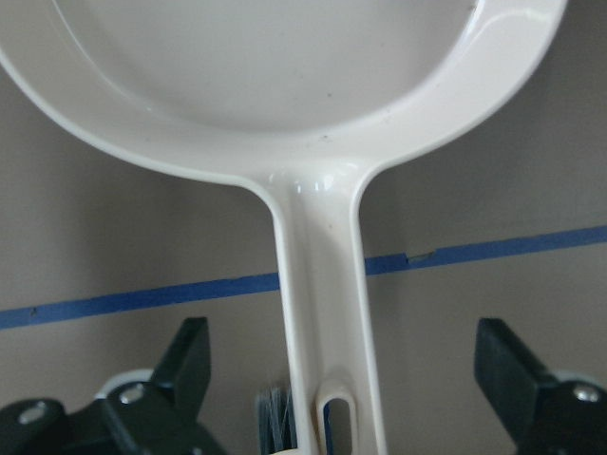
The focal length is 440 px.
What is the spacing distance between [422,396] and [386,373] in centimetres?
2.6

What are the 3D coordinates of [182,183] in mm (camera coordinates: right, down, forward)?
(-59, -21, 214)

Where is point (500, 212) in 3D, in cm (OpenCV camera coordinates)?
(10.6, -0.8, 23.5)

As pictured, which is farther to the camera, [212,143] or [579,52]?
[579,52]

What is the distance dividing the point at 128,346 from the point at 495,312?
0.196m

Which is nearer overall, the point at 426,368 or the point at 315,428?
the point at 315,428

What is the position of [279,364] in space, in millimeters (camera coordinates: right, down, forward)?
(-13, 73, 234)

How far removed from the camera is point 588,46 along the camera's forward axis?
22.7cm

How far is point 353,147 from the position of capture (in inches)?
8.12

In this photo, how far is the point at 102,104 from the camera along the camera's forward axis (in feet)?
0.633

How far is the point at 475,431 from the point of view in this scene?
25.4cm

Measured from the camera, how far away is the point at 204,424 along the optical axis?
23.3 centimetres

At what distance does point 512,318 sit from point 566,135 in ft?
0.341

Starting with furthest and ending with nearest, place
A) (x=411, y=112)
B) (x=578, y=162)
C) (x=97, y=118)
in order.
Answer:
(x=578, y=162), (x=411, y=112), (x=97, y=118)

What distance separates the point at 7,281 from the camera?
0.693 feet

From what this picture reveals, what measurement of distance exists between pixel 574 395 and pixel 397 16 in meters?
0.182

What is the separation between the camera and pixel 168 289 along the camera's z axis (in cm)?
22.0

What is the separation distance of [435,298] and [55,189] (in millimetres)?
199

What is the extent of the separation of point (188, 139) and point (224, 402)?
0.137 meters

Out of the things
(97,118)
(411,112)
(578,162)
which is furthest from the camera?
(578,162)

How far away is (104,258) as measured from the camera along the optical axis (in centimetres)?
21.5

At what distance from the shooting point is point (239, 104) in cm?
20.9
